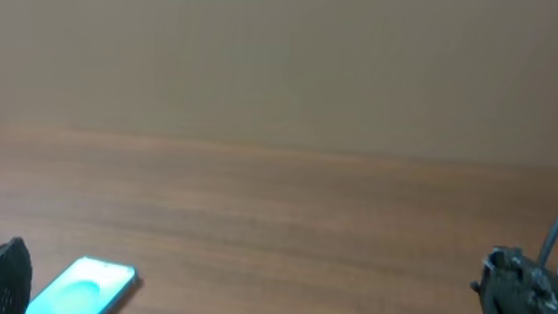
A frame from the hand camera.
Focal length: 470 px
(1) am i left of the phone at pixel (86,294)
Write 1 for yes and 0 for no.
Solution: 0
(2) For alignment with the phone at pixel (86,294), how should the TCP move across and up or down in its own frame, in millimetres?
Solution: 148 left, 249 down
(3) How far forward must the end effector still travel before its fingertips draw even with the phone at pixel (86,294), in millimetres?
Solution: 220
